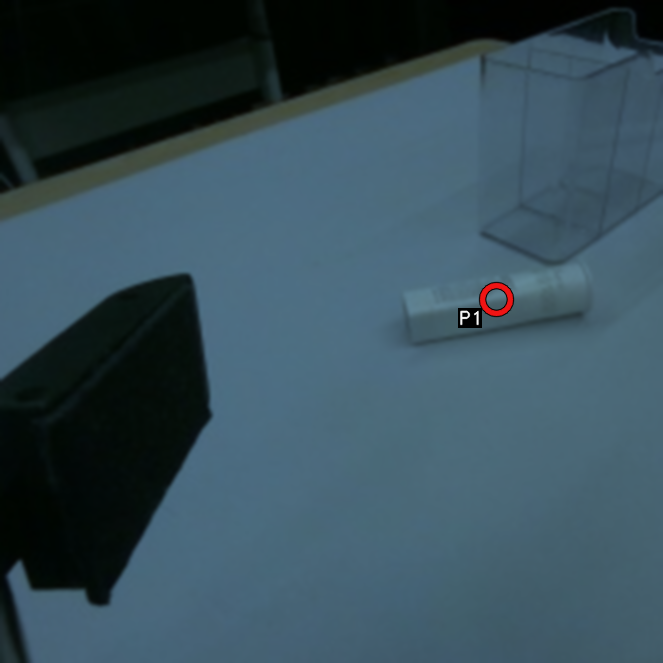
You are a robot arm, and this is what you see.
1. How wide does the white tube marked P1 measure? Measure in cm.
2.4
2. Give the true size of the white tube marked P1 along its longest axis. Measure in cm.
8.8
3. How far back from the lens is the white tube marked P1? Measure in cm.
28.1
